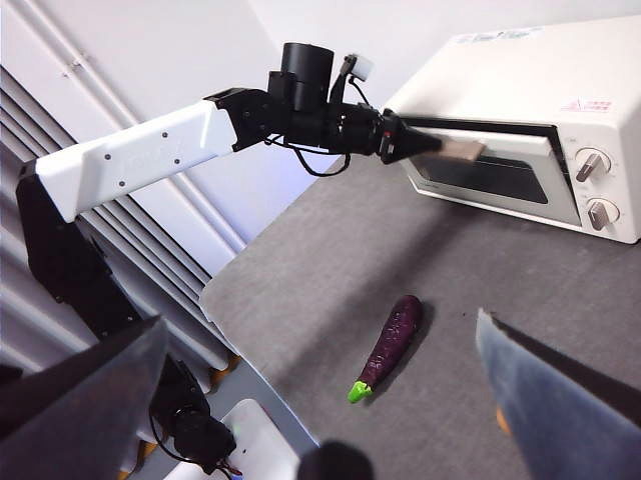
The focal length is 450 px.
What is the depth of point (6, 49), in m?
1.152
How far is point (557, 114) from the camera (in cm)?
48.5
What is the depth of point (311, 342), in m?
0.719
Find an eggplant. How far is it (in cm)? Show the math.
Location: (402, 325)
Endpoints: (365, 396), (416, 297)
Apparent size = √((416 - 365)² + (396 - 297)²) = 111 px
True size ≈ 15.0 cm
Depth = focal length × true size / apparent size = 450 × 15.0 / 111 = 60.8 cm
